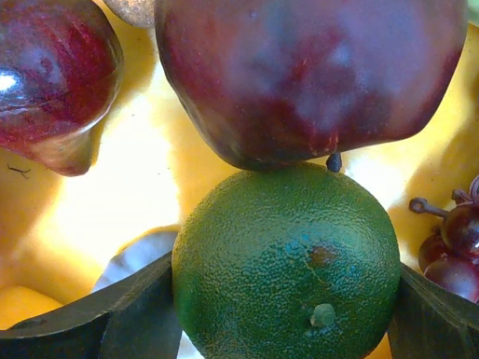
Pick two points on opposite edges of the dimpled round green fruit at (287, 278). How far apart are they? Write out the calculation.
Actual size ≈ 6.7 cm
Endpoints: (175, 293), (400, 264)
Size in pixels = √((400 - 175)² + (293 - 264)²) = 227 px
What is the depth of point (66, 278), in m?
0.16
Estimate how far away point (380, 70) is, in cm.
7.0
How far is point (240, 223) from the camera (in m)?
0.10
